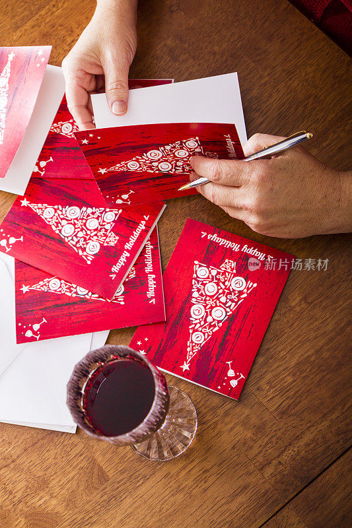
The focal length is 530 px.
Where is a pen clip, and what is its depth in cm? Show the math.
Location: (294, 135)
Opposite edges: (263, 147), (310, 132)
Span in pixels = sqrt((310 - 263)^2 + (147 - 132)^2) = 49 px
Physical span: about 4.6 cm
Depth = focal length * physical span / span in pixels = 530 * 4.6 / 49 = 49.8 cm
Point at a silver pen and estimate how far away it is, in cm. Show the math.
Location: (261, 154)
Opposite edges: (177, 189), (311, 132)
Span in pixels = sqrt((311 - 177)^2 + (189 - 132)^2) = 146 px
Physical span: about 14.1 cm
Depth = focal length * physical span / span in pixels = 530 * 14.1 / 146 = 51.2 cm
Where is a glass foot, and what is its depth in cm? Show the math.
Location: (172, 429)
Opposite edges: (153, 460), (190, 398)
Span in pixels = sqrt((190 - 153)^2 + (460 - 398)^2) = 72 px
Physical span: about 7.3 cm
Depth = focal length * physical span / span in pixels = 530 * 7.3 / 72 = 53.7 cm
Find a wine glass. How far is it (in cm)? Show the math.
Location: (130, 404)
Opposite edges: (74, 367), (191, 442)
Span in pixels = sqrt((191 - 74)^2 + (442 - 367)^2) = 139 px
Physical span: about 12.7 cm
Depth = focal length * physical span / span in pixels = 530 * 12.7 / 139 = 48.4 cm
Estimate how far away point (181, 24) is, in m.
0.611
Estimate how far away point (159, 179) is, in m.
0.553
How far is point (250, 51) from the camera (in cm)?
59.9
